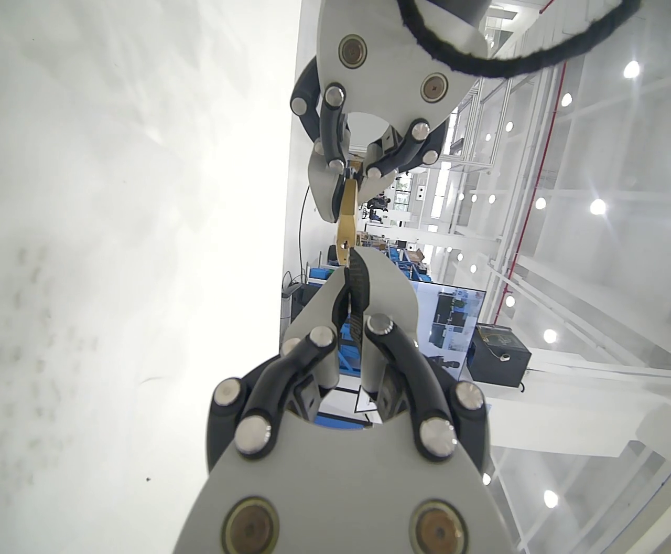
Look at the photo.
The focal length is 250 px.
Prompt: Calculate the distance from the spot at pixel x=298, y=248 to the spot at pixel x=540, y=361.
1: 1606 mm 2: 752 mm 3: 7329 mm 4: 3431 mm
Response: 4

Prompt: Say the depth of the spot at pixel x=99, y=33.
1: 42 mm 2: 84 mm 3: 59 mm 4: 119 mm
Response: 4

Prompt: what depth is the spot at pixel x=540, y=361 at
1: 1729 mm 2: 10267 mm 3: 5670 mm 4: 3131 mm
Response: 4

